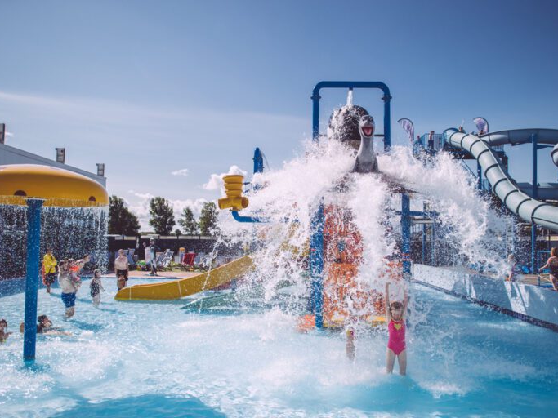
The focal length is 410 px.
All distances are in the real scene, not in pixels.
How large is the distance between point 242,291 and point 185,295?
195 cm

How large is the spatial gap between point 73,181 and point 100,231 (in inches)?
606

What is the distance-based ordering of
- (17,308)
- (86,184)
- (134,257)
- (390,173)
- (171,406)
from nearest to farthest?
(171,406)
(86,184)
(390,173)
(17,308)
(134,257)

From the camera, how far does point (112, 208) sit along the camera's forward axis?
156 ft

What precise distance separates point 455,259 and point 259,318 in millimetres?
14924

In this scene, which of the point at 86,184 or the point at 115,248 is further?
the point at 115,248

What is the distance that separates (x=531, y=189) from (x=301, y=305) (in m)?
11.9

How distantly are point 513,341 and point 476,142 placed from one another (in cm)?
1041

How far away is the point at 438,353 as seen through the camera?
6502mm

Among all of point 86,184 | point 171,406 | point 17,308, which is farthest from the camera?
point 17,308

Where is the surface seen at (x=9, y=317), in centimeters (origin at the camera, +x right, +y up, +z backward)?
(-620, -249, -943)

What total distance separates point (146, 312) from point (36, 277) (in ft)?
16.3

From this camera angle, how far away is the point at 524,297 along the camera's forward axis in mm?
8864

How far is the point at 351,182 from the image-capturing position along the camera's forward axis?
6341mm

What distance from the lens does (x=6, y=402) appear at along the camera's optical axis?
4.43 meters

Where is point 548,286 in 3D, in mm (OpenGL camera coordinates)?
(7602, -2200, -11585)

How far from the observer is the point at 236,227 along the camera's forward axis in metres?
8.87

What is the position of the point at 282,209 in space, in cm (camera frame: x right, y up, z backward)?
(6, -1, -729)

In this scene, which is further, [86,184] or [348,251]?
[348,251]

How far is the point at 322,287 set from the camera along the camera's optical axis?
23.4ft

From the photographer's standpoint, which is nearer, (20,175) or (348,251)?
(20,175)

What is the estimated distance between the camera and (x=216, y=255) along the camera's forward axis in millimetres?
21575

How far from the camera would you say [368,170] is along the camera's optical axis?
20.1 ft
